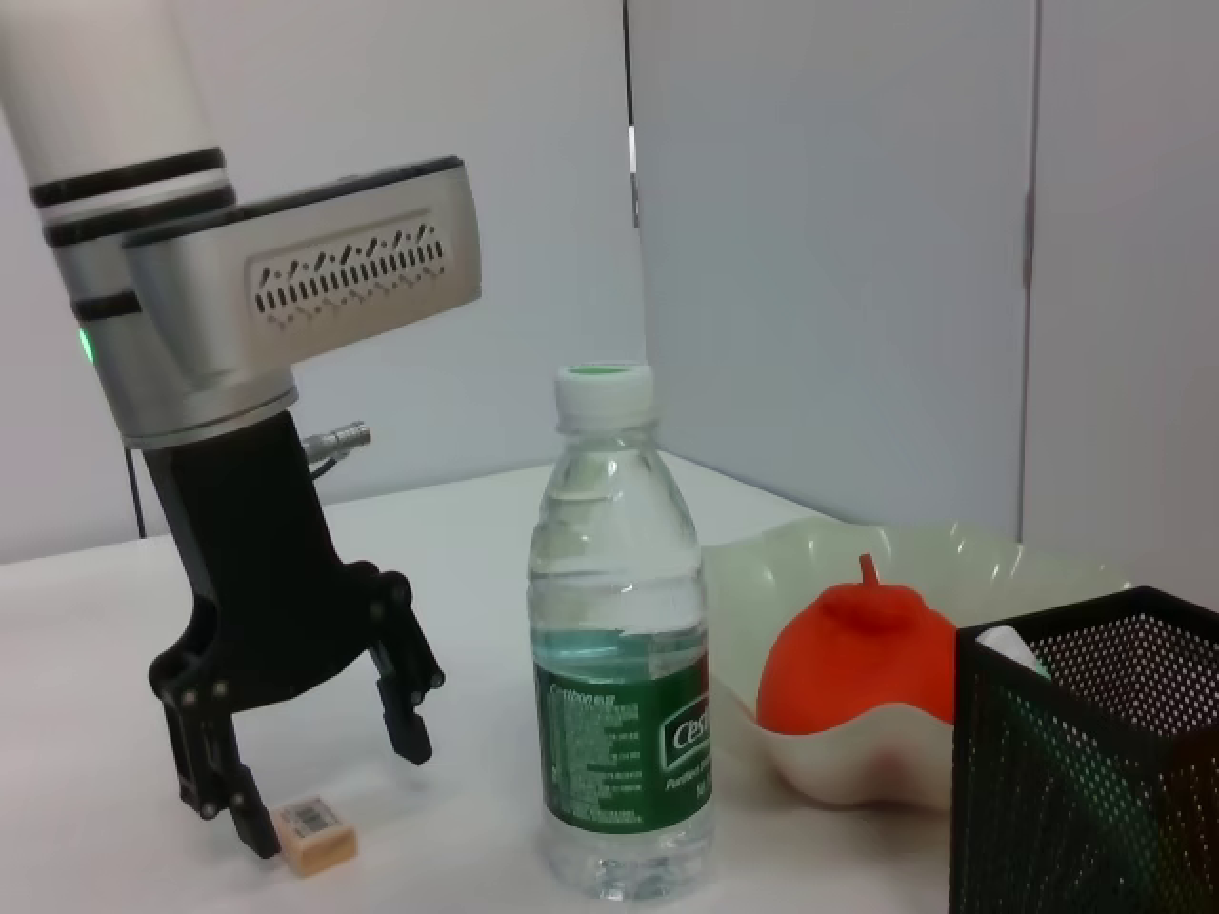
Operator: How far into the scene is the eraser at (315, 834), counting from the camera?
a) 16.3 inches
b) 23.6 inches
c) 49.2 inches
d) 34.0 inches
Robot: a)
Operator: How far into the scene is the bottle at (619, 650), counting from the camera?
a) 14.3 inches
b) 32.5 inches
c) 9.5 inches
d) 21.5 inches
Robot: a)
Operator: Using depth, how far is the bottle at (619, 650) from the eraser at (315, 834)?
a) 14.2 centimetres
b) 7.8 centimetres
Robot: a)
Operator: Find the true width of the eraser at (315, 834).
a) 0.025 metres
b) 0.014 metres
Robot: a)
